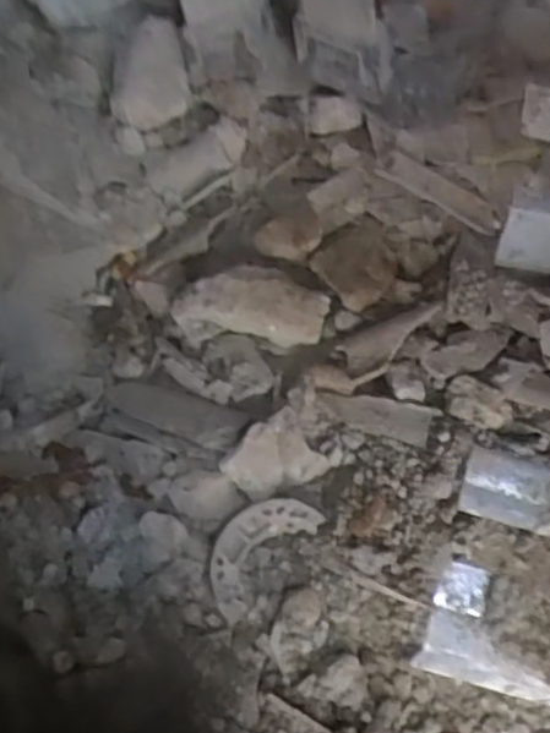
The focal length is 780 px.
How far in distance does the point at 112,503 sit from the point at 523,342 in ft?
1.161

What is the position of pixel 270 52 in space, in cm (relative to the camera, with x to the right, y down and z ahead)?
(-0.3, -28.5, 72.4)

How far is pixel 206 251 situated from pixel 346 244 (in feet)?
0.398

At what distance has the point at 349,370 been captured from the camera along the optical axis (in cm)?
61.4

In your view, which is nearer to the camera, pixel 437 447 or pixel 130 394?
pixel 437 447

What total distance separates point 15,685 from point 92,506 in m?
0.128

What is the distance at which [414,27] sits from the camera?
769 mm

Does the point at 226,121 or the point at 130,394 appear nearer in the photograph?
the point at 130,394

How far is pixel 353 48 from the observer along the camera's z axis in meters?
0.676

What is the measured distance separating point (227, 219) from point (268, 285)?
4.16 inches

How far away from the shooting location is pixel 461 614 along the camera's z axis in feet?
0.827

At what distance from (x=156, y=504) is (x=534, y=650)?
387 millimetres

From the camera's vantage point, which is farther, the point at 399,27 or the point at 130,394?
the point at 399,27

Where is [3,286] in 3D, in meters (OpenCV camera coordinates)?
(-0.224, -0.065, 0.674)

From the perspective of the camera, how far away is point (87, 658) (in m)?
0.534

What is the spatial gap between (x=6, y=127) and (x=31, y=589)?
16.37 inches

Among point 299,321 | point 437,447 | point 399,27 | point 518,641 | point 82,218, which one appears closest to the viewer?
point 518,641

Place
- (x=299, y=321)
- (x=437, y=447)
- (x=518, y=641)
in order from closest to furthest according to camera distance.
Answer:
(x=518, y=641), (x=437, y=447), (x=299, y=321)

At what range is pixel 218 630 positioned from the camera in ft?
1.767

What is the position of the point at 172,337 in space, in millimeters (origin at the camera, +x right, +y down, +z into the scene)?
(-86, -24, 670)

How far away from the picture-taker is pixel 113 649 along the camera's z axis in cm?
52.8

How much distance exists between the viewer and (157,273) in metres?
0.698

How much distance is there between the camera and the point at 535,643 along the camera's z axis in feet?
0.803
